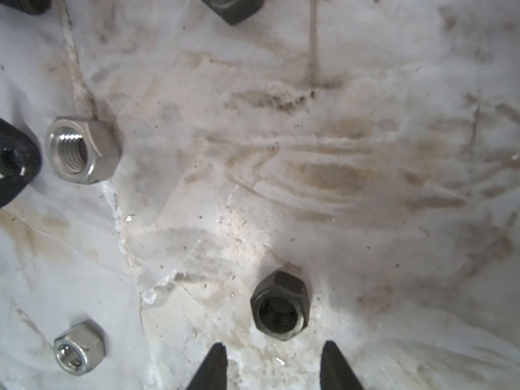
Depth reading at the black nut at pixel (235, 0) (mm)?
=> Approx. 82 millimetres
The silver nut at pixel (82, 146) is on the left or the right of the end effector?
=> Left
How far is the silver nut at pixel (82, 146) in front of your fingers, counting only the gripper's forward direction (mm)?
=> Approx. 47 millimetres
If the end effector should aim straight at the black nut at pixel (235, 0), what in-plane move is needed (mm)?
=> Left by 10 millimetres, up by 100 millimetres
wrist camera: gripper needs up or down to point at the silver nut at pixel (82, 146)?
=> Up
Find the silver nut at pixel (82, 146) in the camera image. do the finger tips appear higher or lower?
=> Lower
